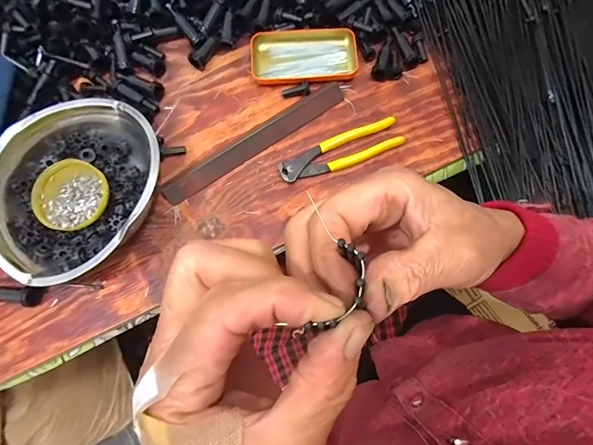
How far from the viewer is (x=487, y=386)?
0.819ft

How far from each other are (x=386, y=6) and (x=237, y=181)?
339mm

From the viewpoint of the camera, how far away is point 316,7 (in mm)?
513

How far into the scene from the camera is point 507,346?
0.29 m

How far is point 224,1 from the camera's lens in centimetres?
51.2

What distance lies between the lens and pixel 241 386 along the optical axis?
6.83 inches

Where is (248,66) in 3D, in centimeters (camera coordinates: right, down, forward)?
(-6.8, -22.2, 52.0)

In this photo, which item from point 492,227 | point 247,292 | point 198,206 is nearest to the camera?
point 247,292

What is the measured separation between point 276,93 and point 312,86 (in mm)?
52

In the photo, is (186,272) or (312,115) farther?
(312,115)

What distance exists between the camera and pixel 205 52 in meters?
0.51

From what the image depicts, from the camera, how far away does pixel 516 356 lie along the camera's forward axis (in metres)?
0.26

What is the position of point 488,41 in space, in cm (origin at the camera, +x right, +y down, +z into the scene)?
(26.3, -24.9, 48.8)

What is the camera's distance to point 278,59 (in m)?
0.53

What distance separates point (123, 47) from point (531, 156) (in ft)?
1.85

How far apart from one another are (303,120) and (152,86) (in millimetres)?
207

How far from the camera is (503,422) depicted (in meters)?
0.22

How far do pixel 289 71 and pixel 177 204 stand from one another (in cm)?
23.9

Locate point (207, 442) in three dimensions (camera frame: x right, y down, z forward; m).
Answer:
(-0.033, 0.081, 0.135)

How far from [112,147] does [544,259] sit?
1.583 feet

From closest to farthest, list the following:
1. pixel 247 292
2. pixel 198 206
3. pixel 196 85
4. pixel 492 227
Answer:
pixel 247 292 < pixel 492 227 < pixel 198 206 < pixel 196 85

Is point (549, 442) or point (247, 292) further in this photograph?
point (549, 442)

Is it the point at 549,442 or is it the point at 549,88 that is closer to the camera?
the point at 549,442
